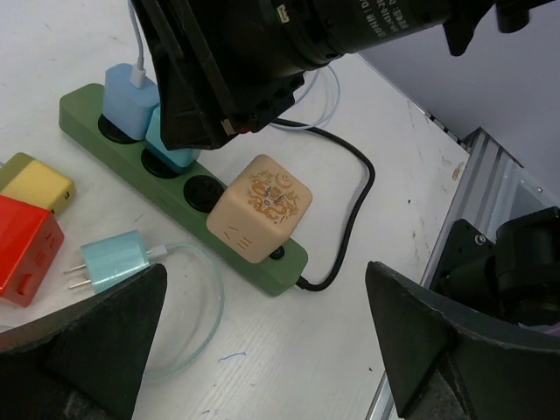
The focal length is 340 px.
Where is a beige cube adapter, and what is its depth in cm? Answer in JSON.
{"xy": [259, 210], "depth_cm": 23.3}
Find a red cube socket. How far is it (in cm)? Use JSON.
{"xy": [31, 236], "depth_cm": 21.4}
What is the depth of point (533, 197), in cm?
53.5
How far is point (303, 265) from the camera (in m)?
0.31
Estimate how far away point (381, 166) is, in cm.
44.2
